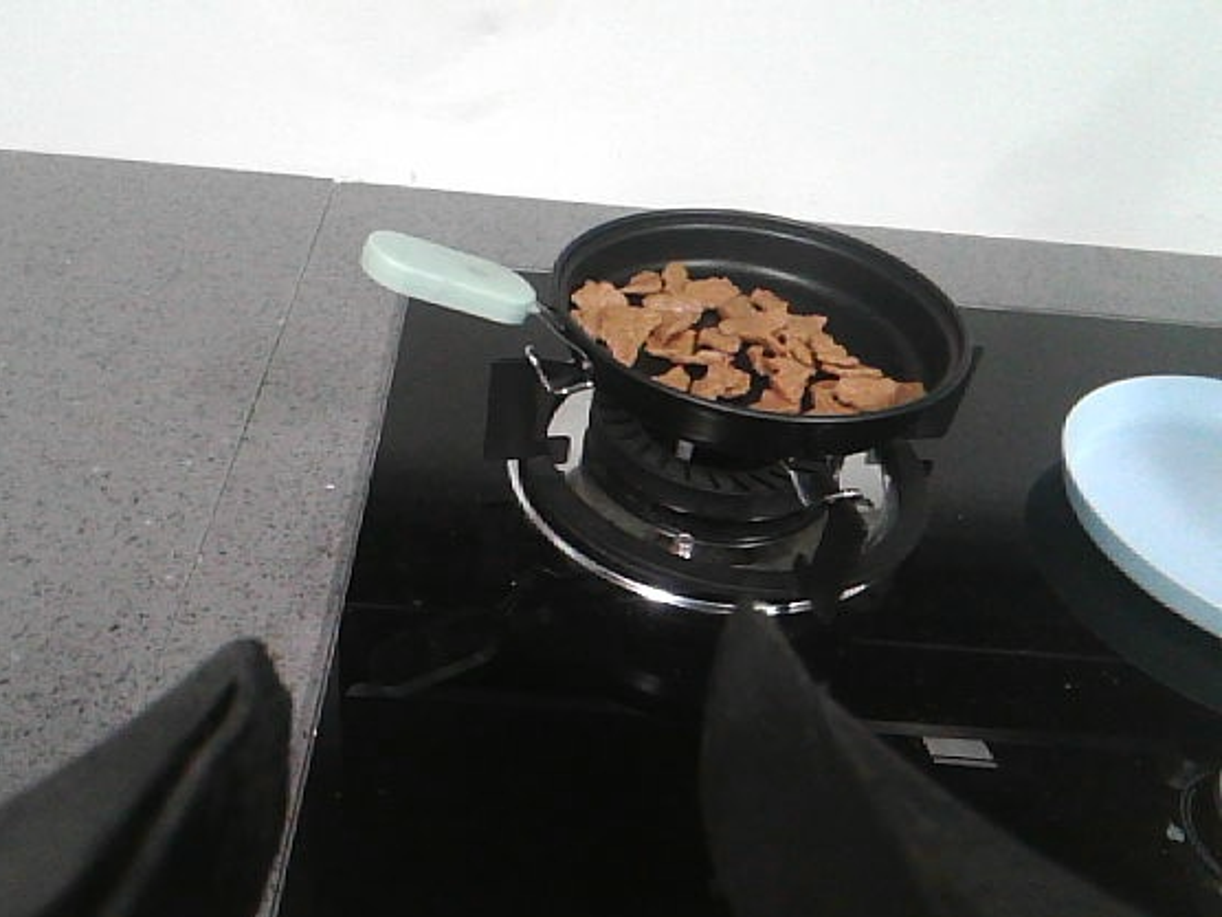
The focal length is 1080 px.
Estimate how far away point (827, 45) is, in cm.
62.6
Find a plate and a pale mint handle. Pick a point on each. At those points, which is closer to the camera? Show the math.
Plate: pixel (1141, 440), depth: about 51.0 cm
Pale mint handle: pixel (418, 269), depth: about 36.6 cm
Comparison: 36.6 < 51.0
Closer: pale mint handle
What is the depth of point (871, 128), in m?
0.658
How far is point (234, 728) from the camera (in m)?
0.099
